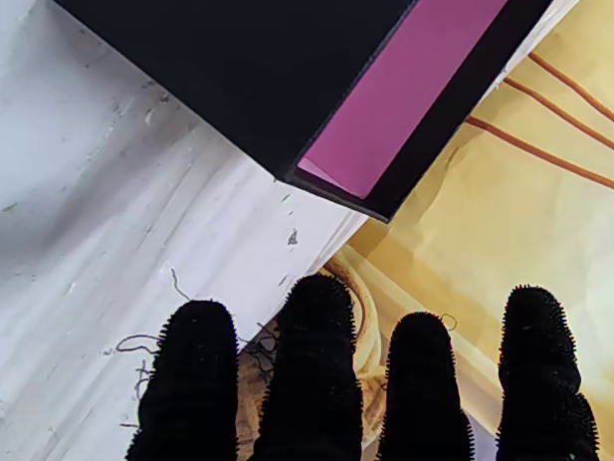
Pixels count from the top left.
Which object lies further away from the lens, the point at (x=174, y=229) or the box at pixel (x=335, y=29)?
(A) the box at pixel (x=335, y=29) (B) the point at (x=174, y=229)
(B)
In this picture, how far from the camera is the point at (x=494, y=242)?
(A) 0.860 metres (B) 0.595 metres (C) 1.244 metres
(B)
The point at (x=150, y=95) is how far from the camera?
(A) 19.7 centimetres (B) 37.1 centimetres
(A)
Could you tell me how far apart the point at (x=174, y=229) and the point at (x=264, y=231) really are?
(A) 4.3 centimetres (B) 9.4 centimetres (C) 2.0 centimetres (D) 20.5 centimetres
(B)
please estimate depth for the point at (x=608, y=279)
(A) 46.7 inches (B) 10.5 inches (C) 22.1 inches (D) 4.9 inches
(C)
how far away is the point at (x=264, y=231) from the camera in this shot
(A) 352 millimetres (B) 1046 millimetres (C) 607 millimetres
(A)
